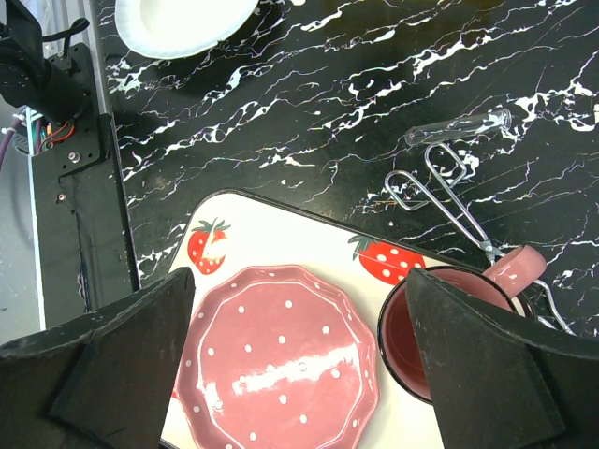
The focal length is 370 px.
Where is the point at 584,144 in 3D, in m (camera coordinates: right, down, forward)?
(0.272, -0.081, 0.350)

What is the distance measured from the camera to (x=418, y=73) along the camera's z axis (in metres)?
0.41

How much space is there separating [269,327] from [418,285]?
25.4 cm

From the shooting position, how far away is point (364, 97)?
1.358ft

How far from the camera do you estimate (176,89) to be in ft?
1.57

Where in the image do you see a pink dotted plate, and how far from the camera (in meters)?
(271, 365), 0.354 meters

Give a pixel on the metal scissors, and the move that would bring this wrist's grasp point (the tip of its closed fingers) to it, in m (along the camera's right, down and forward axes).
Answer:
[487,246], offset (0.175, -0.002, 0.194)

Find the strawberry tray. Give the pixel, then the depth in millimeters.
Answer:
(281, 229), 391 millimeters

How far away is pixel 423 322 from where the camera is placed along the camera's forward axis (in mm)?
127

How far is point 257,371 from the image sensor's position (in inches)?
13.98

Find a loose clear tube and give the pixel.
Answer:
(459,128)

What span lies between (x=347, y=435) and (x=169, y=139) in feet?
1.27

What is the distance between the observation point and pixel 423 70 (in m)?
0.41

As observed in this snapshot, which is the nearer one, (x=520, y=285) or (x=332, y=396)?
(x=520, y=285)

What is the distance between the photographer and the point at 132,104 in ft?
1.60

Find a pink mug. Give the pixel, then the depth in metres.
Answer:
(403,339), 0.241 metres

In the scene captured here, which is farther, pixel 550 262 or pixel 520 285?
pixel 550 262

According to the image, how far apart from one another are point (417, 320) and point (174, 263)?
1.075 ft

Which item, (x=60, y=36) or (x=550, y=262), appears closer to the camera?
(x=550, y=262)

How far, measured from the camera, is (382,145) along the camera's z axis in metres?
0.40

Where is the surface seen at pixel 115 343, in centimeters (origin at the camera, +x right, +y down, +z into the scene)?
(-4.5, 2.8, 8.7)

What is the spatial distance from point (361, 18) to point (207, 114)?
0.22m
